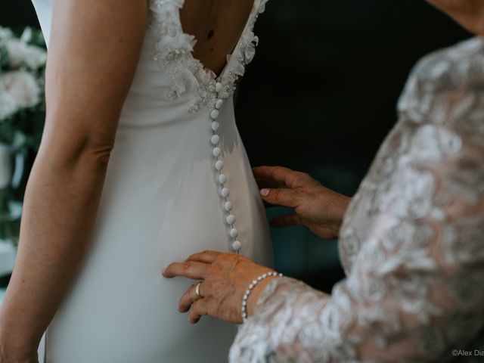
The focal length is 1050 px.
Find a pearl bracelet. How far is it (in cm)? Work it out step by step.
Pixel: (251, 289)
Edge pixels: (242, 320), (272, 271)
Size in pixels = √((272 − 242)² + (320 − 271)²) = 57 px
Physical size ≈ 6.3 cm
Distance from the camera = focal length × physical size ÷ size in pixels = 1050 × 6.3 ÷ 57 = 116.1 cm
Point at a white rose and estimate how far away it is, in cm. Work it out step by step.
Pixel: (25, 54)
Edge pixels: (7, 49), (45, 60)
Size in pixels = √((45 − 7)² + (60 − 49)²) = 40 px
Physical size ≈ 6.2 cm
Distance from the camera = focal length × physical size ÷ size in pixels = 1050 × 6.2 ÷ 40 = 162.8 cm
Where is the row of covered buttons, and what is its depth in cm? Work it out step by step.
Pixel: (219, 170)
Edge pixels: (216, 84), (234, 250)
Size in pixels = √((234 − 216)² + (250 − 84)²) = 167 px
Physical size ≈ 20.4 cm
Distance from the camera = focal length × physical size ÷ size in pixels = 1050 × 20.4 ÷ 167 = 128.3 cm
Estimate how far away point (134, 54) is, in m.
1.10
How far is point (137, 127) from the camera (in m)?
1.21
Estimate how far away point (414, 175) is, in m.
0.95
